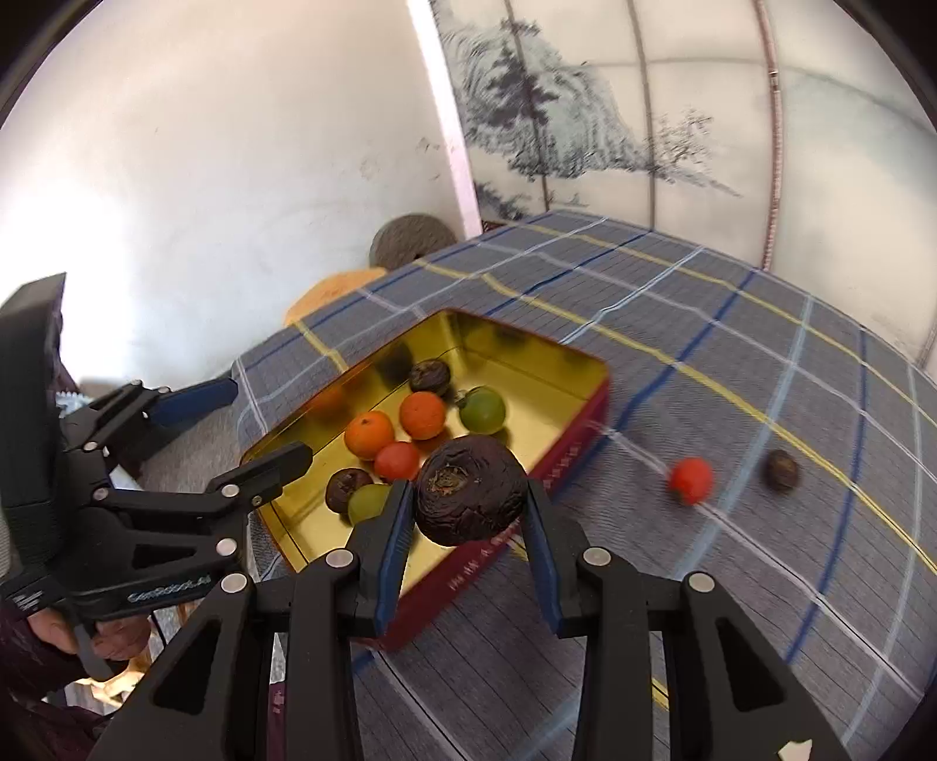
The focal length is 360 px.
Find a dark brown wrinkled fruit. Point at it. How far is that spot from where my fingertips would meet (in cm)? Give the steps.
Where the fingertips would meet: pixel (469, 496), depth ≈ 12.9 cm
Dark brown wrinkled fruit: pixel (469, 484), depth ≈ 10.8 cm
Forward = object depth - fingertip depth = 10.8 - 12.9 = -2.1 cm
Right of the fingertips ≈ 0.0 cm
Down from the fingertips ≈ -1.0 cm
Total distance = √(forward² + right² + down²) = √((-2.1)² + 0.0² + (-1.0)²) = 2.3 cm
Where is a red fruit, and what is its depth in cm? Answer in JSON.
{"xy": [691, 476], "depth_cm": 18.7}
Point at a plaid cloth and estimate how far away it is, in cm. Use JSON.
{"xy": [730, 366], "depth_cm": 27.6}
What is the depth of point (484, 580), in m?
0.19
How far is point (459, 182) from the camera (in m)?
1.65
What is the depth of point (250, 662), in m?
0.05
